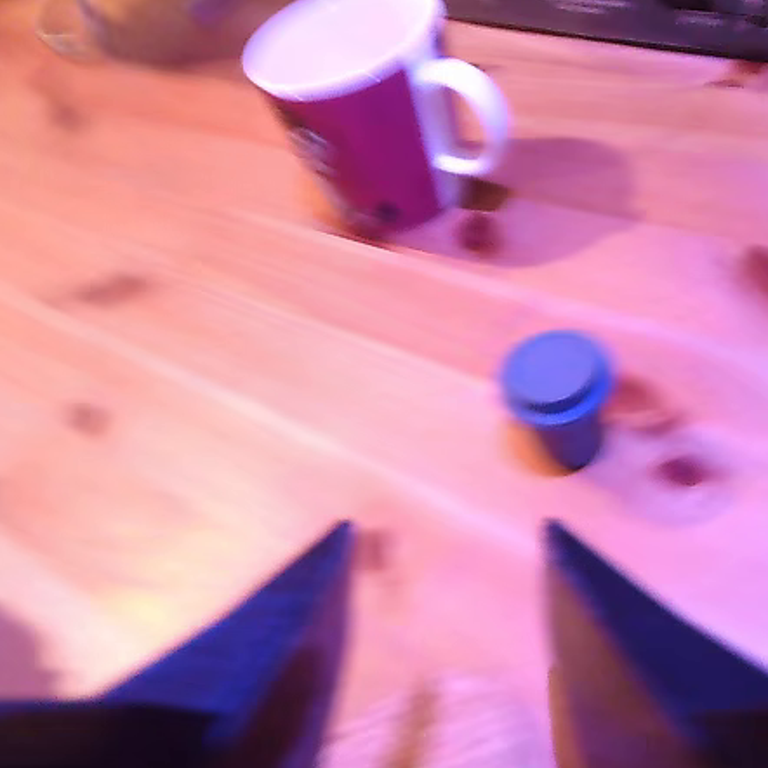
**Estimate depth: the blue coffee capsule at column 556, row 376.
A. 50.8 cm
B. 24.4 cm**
B

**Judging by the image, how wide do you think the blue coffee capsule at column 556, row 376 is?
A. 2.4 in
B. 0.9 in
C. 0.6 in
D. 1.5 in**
D

